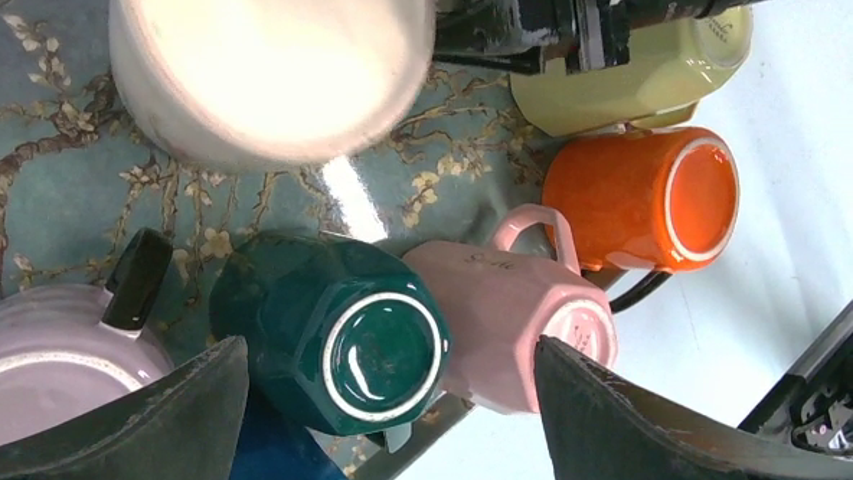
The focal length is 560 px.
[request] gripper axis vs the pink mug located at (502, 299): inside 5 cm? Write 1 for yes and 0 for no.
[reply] 0
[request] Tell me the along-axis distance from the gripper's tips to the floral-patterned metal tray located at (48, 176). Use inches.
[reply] 4.3 in
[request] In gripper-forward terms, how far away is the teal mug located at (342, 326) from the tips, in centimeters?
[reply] 2.9 cm
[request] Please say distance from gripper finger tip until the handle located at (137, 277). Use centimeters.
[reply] 11.2 cm
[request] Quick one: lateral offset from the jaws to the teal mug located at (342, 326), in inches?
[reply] left by 0.7 in
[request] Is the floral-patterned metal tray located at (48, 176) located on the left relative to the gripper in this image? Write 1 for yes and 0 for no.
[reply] 1
